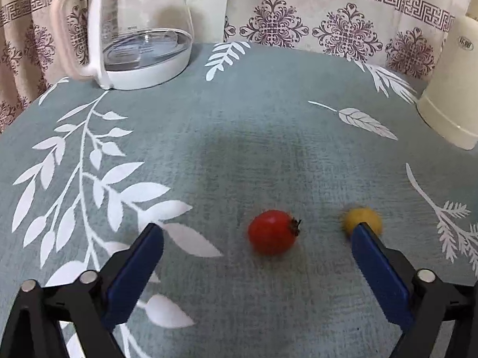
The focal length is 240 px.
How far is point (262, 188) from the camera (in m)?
0.183
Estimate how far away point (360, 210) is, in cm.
15.8
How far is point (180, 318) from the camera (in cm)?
11.1
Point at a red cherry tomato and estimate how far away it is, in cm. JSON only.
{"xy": [272, 231], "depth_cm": 13.7}
